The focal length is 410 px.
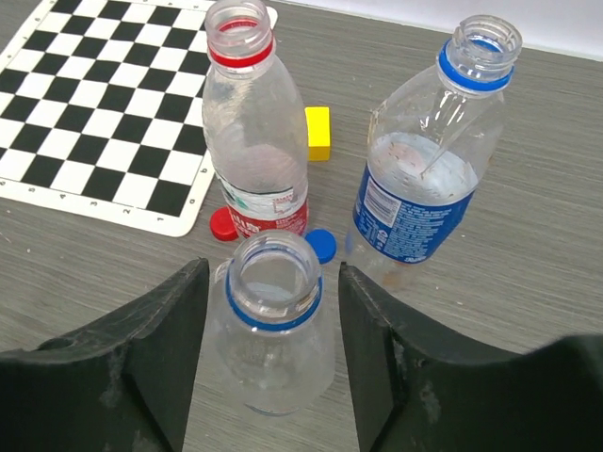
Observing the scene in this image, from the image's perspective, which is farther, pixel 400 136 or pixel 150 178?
pixel 150 178

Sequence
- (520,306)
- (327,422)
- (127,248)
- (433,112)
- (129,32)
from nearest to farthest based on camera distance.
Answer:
(433,112)
(327,422)
(520,306)
(127,248)
(129,32)

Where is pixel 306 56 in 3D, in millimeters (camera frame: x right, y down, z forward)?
(6, -201, 485)

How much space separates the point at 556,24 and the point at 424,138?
1.324 ft

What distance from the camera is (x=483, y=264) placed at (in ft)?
1.197

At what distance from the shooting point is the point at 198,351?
132 millimetres

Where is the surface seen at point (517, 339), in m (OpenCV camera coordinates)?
(0.174, 0.091, 0.335)

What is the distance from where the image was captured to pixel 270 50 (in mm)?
193

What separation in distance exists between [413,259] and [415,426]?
0.232 meters

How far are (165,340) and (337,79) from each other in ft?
1.400

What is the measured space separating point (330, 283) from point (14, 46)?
0.511 meters

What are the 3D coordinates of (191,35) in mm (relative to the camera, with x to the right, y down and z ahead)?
(-139, -241, 506)

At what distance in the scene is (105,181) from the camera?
409mm

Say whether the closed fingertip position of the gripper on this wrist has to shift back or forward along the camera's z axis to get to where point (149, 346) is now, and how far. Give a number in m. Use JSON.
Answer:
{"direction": "back", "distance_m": 0.066}

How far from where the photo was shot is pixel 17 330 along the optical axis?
341 millimetres

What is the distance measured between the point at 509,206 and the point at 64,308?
0.417 m

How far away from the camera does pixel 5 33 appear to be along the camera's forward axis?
1.697ft

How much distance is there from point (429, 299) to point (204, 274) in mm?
256

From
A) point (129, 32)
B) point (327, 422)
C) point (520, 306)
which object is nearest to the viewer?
point (327, 422)

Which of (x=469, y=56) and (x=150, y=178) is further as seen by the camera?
(x=150, y=178)

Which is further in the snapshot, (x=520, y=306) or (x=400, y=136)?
(x=520, y=306)

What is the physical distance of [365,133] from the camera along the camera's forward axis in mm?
432

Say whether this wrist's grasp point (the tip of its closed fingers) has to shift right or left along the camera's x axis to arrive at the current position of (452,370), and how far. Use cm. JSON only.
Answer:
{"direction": "right", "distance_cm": 3.0}

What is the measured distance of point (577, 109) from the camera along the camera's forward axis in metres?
0.442

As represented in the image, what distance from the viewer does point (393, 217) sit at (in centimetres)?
25.3

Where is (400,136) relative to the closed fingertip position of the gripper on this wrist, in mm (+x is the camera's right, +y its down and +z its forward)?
(61, -63, 60)

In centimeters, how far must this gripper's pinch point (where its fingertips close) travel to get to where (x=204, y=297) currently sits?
2.5
